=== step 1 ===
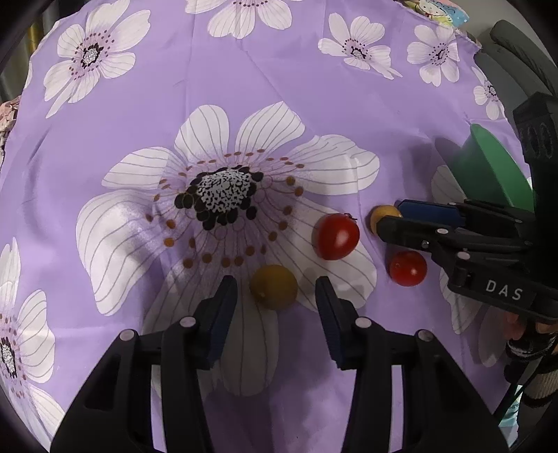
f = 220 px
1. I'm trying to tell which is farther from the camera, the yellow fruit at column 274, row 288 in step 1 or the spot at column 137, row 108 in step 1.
The spot at column 137, row 108 in step 1.
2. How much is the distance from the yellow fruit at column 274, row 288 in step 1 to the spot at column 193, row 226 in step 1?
About 5.7 centimeters.
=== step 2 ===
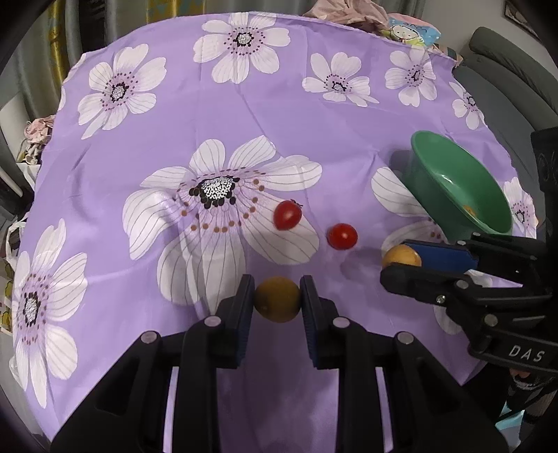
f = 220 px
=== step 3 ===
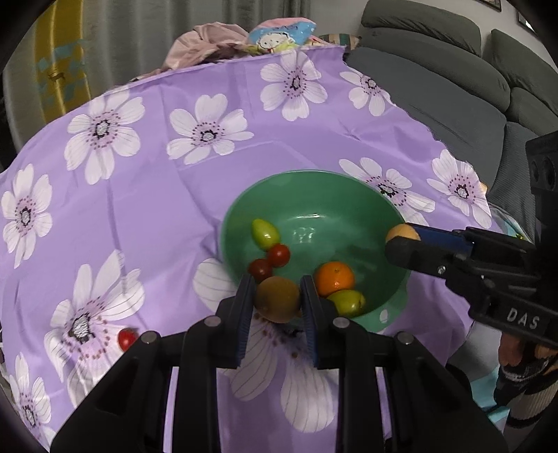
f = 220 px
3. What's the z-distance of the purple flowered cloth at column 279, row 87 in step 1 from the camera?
About 22.4 centimeters.
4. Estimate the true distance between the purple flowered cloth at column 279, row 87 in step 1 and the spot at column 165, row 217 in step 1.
About 21.5 centimeters.
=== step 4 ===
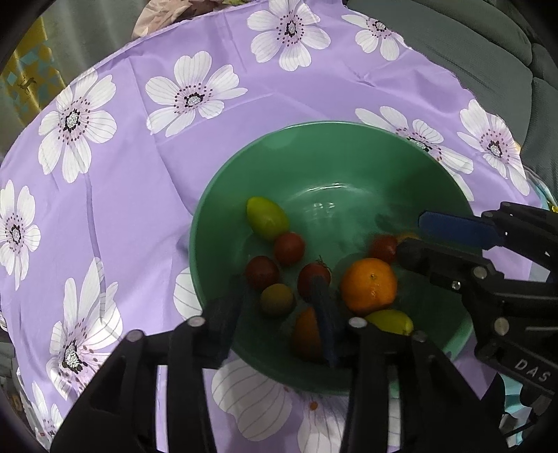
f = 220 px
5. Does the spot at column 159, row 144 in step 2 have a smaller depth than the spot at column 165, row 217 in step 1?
No.
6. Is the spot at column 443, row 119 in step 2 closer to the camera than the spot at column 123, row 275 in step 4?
No.
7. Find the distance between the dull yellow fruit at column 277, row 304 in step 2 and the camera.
About 10.1 centimeters.
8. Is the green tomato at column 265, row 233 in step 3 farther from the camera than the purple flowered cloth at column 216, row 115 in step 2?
No.
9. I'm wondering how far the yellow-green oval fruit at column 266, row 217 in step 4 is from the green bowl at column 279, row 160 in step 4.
About 5.4 centimeters.
